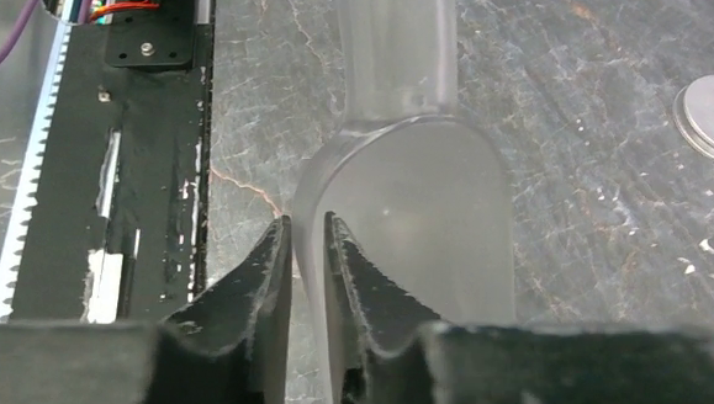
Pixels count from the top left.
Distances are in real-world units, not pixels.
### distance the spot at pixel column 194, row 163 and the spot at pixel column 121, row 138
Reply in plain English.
That's roughly 0.059 m.

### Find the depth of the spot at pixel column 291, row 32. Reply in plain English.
Around 0.449 m.

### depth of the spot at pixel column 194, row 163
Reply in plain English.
Depth: 0.382 m.

